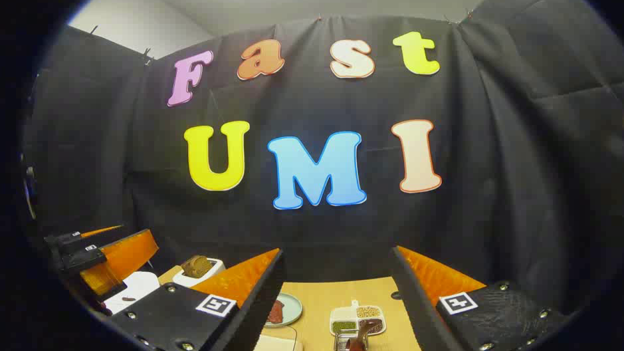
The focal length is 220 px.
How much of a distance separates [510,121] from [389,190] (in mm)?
602

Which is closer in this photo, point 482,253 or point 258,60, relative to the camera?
point 482,253

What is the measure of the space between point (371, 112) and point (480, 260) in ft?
2.718

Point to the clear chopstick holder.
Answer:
(351,346)

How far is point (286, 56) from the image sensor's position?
804 mm

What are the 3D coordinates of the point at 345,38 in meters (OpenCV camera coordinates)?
(0.138, -0.717, 0.783)

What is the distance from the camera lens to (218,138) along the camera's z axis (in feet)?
2.712

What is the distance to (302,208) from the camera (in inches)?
31.21

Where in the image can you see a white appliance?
(132, 291)

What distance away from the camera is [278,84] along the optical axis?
2.635ft

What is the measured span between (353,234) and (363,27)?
1.073m

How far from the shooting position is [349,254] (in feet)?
2.517

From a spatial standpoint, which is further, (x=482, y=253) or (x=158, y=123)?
(x=158, y=123)

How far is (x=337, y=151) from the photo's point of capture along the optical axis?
769 millimetres

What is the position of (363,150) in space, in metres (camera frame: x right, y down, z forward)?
(0.187, -0.103, 0.757)

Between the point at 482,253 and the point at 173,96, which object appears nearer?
the point at 482,253

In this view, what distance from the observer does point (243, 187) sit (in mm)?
822

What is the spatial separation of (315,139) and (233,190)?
0.406 m

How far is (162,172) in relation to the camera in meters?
0.805
